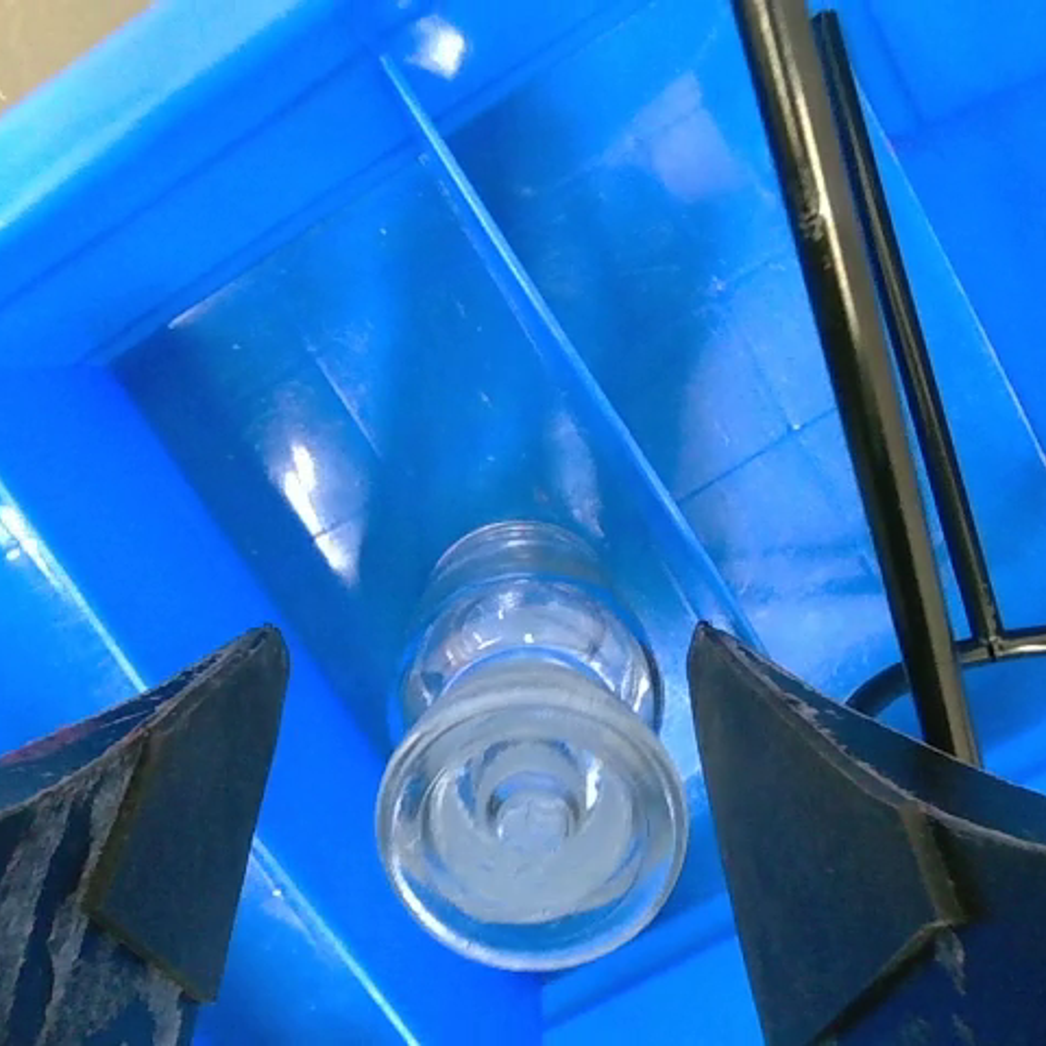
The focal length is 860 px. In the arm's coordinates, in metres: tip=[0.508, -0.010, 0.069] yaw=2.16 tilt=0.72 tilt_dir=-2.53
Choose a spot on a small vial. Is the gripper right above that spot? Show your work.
Small vial: at (530, 805)
Spot straight below the gripper: (486, 645)
Gap right in the picture ~ 0.006 m
Gap up in the picture ~ -0.005 m
Picture right, in the arm's axes = (cos(yaw), sin(yaw)) = (cos(2.16), sin(2.16)) = (-0.556, 0.831)
Picture up, in the arm's axes = (-sin(yaw), cos(yaw)) = (-0.831, -0.556)
Move = gap right * picture right + gap up * picture up = 0.006 * (-0.556, 0.831) + (-0.005) * (-0.831, -0.556) = (0.001, 0.008) m
Goal = tip + move = (0.508, -0.010) + (0.001, 0.008) = (0.509, -0.002) m
Length of the move = sqrt(0.001**2 + 0.008**2) = 0.008 m
Lined up (within 0.02 m)? 0.008 < 0.02, so yes
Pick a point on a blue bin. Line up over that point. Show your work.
Blue bin: at (312, 288)
Spot straight below the gripper: (486, 645)
Gap right in the picture ~ -0.037 m
Gap up in the picture ~ 0.065 m
Picture right, in the arm's axes = (cos(yaw), sin(yaw)) = (cos(2.16), sin(2.16)) = (-0.556, 0.831)
Picture up, in the arm's axes = (-sin(yaw), cos(yaw)) = (-0.831, -0.556)
Move = gap right * picture right + gap up * picture up = -0.037 * (-0.556, 0.831) + 0.065 * (-0.831, -0.556) = (-0.033, -0.067) m
Goal = tip + move = (0.508, -0.010) + (-0.033, -0.067) = (0.475, -0.077) m
Length of the move = sqrt((-0.033)**2 + (-0.067)**2) = 0.075 m
Lined up before moving (within 0.02 m)? 0.075 >= 0.02, so no
